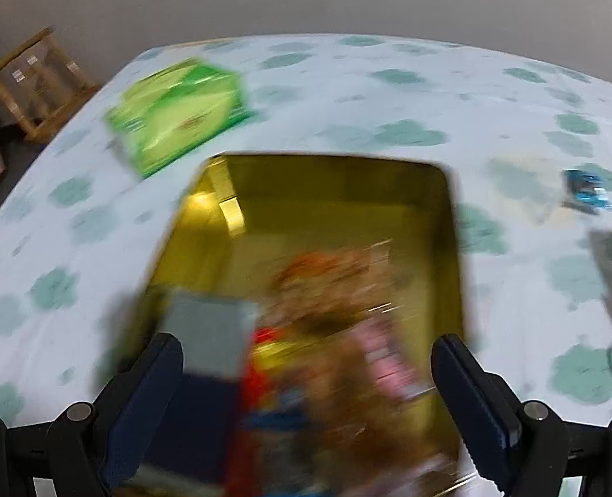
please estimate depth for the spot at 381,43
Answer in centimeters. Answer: 45.9 centimeters
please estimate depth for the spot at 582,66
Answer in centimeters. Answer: 84.7 centimeters
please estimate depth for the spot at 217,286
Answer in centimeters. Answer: 24.3 centimeters
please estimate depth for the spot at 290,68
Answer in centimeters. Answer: 42.4 centimeters
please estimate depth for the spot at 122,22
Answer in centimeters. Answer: 108.8 centimeters
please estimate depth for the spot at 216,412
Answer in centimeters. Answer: 16.6 centimeters
